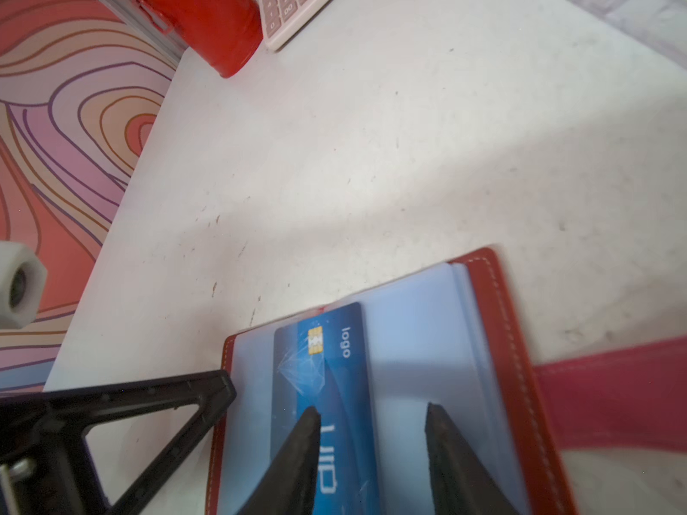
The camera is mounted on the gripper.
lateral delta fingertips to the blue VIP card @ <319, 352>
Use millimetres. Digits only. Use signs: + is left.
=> +21
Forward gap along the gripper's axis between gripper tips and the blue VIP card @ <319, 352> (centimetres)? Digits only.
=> 3.6
